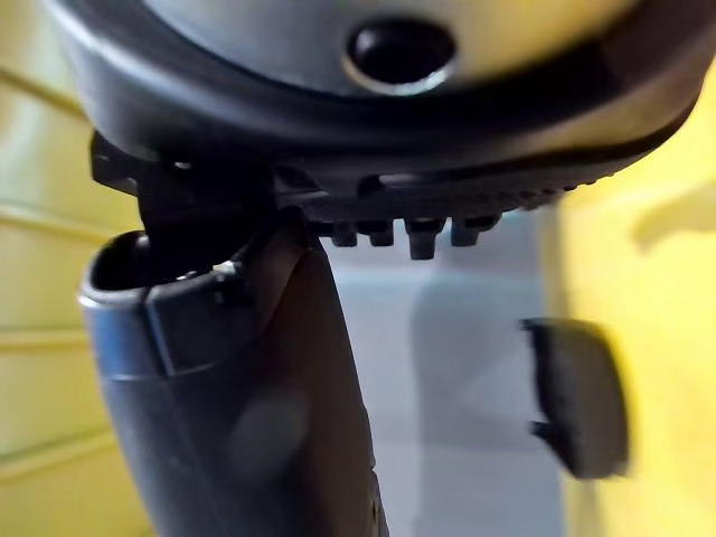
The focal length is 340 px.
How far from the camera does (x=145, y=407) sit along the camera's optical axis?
55mm

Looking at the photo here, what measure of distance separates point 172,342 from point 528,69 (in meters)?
0.065

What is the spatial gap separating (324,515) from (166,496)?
31 millimetres

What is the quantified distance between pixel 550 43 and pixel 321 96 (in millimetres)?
32

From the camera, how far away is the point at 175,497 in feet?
0.199

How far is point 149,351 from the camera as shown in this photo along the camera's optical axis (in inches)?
2.02

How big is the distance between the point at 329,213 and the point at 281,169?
25mm

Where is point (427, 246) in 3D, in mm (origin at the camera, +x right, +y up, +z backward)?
(22, 10, -116)

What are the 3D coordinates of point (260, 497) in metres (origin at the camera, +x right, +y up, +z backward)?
(-0.019, -0.039, -0.061)

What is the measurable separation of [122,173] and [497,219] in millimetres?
87

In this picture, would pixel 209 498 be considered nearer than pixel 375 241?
Yes

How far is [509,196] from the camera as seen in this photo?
7.4 centimetres

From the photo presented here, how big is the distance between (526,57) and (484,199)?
1.28 inches

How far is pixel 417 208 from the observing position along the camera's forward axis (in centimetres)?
8.0

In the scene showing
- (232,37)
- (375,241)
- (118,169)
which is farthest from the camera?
(375,241)

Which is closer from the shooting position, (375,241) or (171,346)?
(171,346)

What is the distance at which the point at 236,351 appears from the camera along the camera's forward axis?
0.175ft

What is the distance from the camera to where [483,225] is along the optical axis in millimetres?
96

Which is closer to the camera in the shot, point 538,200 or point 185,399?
point 185,399

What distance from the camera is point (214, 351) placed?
0.172 feet

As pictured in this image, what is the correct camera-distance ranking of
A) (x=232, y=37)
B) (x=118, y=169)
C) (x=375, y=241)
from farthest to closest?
(x=375, y=241)
(x=118, y=169)
(x=232, y=37)

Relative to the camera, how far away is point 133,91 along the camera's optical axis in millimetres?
49

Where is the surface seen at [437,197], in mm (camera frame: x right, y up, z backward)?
(16, 17, -74)
